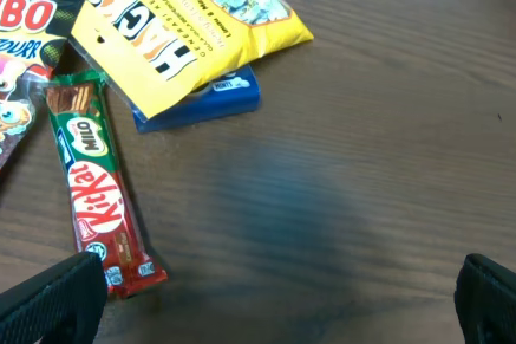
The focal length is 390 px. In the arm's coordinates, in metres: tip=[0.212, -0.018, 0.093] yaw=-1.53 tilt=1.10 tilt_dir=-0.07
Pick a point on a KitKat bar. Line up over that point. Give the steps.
KitKat bar: pixel (105, 231)
Where the gripper would land: (227, 340)
Offset right in the picture ≈ -0.062 m
Offset up in the picture ≈ 0.041 m
Picture right, in the arm's axes = (cos(yaw), sin(yaw)) = (cos(-1.53), sin(-1.53)) = (0.041, -0.999)
Picture up, in the arm's axes = (-sin(yaw), cos(yaw)) = (0.999, 0.041)
Move = offset right · picture right + offset up · picture up = -0.062 · (0.041, -0.999) + 0.041 · (0.999, 0.041) = (0.038, 0.064) m
Target = tip + move = (0.212, -0.018) + (0.038, 0.064) = (0.250, 0.046) m
Length of the move = √(0.038² + 0.064²) = 0.074 m
Lined up to begin with (within 0.02 m)? 0.074 ≥ 0.02, so no
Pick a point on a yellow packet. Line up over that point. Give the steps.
Yellow packet: pixel (182, 19)
Where the gripper would land: (227, 340)
Offset right in the picture ≈ -0.045 m
Offset up in the picture ≈ 0.154 m
Picture right, in the arm's axes = (cos(yaw), sin(yaw)) = (cos(-1.53), sin(-1.53)) = (0.041, -0.999)
Picture up, in the arm's axes = (-sin(yaw), cos(yaw)) = (0.999, 0.041)
Move = offset right · picture right + offset up · picture up = -0.045 · (0.041, -0.999) + 0.154 · (0.999, 0.041) = (0.152, 0.051) m
Target = tip + move = (0.212, -0.018) + (0.152, 0.051) = (0.364, 0.033) m
Length of the move = √(0.152² + 0.051²) = 0.160 m
Lined up to begin with (within 0.02 m)? 0.160 ≥ 0.02, so no
